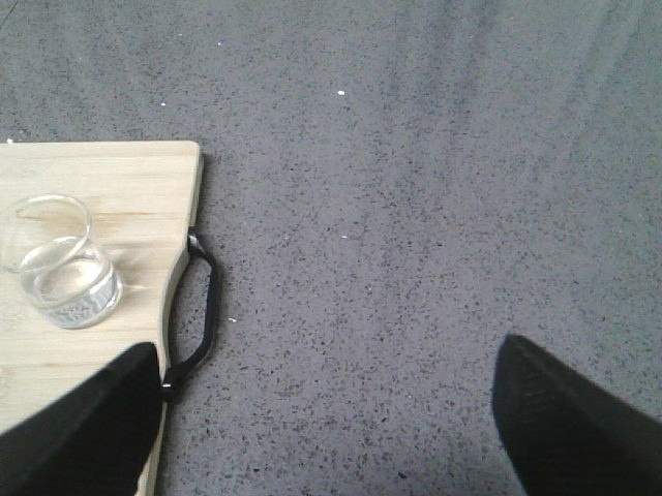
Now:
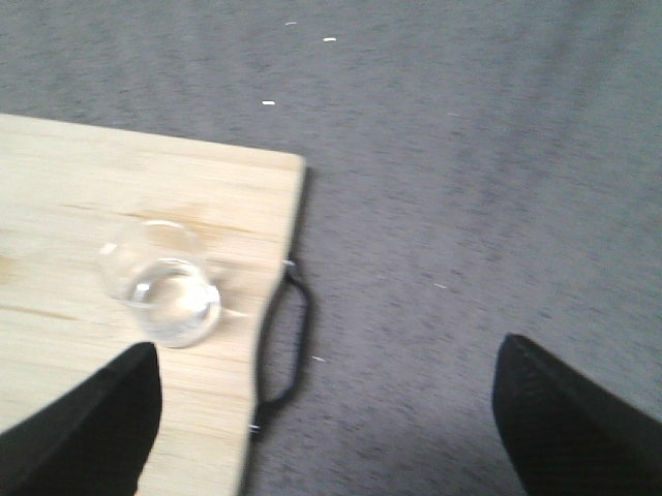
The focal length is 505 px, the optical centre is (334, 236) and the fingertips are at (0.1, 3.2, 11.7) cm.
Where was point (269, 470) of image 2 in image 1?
[189, 427]
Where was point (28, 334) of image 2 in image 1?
out of view
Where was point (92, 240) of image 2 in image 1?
out of view
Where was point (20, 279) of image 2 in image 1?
out of view
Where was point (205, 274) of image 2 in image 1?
[105, 256]
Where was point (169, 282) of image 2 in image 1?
[67, 266]
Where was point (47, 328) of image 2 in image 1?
out of view
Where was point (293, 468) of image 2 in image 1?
[213, 420]
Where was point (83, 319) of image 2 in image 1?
out of view
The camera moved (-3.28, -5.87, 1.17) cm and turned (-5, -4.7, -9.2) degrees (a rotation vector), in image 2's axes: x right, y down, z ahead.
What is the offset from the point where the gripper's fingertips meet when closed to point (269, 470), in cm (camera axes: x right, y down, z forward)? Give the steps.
Same point in image 1: (189, 427)
Lens distortion: small
Corrected for the turn = (189, 427) rotated by (5, 4.7, 9.2) degrees = (212, 354)
Parallax in y = 354 - 470 = -116 px
Pixels from centre = 354 - 236 = 118 px
Depth = (focal length * move down - pixels from centre * move ahead) / parallax = (505 * (-5.87) - 118 * 1.17) / (-116) = (-2964.35 - 138.06) / (-116) = -3102.41 / (-116) = 26.7 cm
Right of the camera = (x - centre x) * depth / focal length = (269 - 334) * 26.7 / 505 = -3.4 cm
Down from the camera = (y - centre y) * depth / focal length = (470 - 236) * 26.7 / 505 = 12.4 cm
Offset = (right, down, depth) - fingertips = (-3.4, 12.4, 26.7) - (0.1, 3.2, 11.7) = (-3.5, 9.2, 15.0) cm
Would the fingertips close on that exact spot? no
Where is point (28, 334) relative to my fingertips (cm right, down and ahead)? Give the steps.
Same point in image 1: out of view, so can't triangulate
Depth by eye: about 28.5 cm
Right of the camera: about -17.1 cm
Down from the camera: about 5.4 cm
Offset = (right, down, depth) - fingertips = (-17.1, 5.4, 28.5) - (0.1, 3.2, 11.7) = (-17.2, 2.2, 16.8) cm
Would the fingertips close on that exact spot? no
